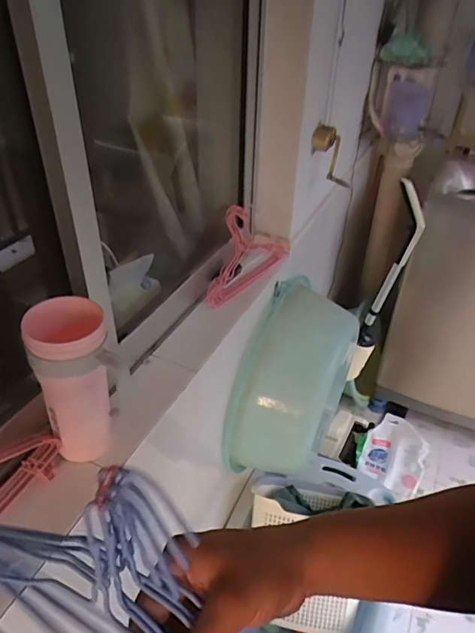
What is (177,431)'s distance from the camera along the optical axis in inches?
54.48

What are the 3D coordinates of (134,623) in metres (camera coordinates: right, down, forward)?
(-0.065, 0.196, 0.306)

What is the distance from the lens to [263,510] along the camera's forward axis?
132.5 centimetres

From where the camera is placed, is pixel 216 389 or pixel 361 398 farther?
pixel 361 398

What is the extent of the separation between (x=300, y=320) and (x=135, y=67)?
0.745 meters

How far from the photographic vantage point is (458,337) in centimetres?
182.3

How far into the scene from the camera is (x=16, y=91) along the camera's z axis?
59.1cm

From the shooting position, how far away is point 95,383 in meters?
0.728

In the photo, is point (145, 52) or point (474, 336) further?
point (474, 336)

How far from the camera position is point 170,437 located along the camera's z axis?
4.553ft

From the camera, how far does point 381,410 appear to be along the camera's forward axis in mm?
2075

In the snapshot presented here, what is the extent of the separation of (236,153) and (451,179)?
1.081 m

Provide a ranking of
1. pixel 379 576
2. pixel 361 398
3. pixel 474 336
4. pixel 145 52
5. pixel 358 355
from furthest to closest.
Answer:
1. pixel 361 398
2. pixel 474 336
3. pixel 358 355
4. pixel 145 52
5. pixel 379 576

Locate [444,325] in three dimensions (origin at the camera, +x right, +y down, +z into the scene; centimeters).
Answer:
(77.5, 3.5, 179.7)

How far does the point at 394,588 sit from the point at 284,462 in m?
0.939

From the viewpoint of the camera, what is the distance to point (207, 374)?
133.4 cm

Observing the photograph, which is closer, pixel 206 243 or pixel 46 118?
pixel 46 118

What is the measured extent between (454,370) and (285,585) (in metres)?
1.810

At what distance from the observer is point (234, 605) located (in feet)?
0.984

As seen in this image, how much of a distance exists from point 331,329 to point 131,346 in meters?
0.637

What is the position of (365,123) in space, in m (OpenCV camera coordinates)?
(0.507, -0.762, 1.898)

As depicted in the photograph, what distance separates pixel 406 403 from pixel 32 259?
171.7 centimetres

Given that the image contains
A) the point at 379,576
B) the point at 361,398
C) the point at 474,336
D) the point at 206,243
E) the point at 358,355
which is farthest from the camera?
the point at 361,398
